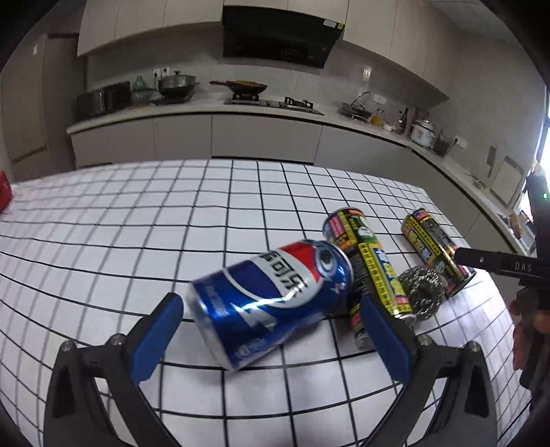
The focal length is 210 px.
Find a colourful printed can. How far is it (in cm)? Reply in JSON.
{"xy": [249, 306], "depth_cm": 11.4}
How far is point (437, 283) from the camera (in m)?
0.158
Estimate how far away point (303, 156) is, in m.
1.526
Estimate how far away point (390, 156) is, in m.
1.534
